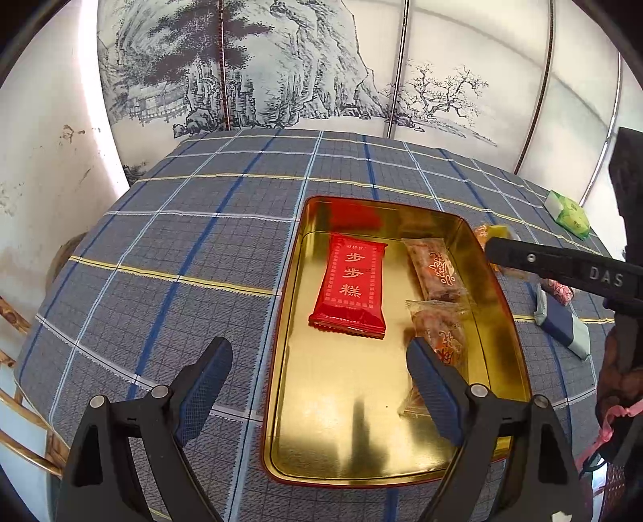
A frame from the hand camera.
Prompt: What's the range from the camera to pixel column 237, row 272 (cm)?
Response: About 23.3 centimeters from the camera.

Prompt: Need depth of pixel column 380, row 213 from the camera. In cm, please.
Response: Roughly 24.8 centimeters.

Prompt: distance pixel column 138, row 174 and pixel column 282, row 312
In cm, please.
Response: Around 97.6 centimeters.

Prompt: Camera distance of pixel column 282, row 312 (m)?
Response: Maybe 0.149 meters.

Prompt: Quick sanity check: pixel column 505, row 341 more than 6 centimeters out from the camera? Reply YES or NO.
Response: YES.

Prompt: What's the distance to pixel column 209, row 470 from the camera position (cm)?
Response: Pixel column 209, row 470 sits about 11.5 centimeters away.

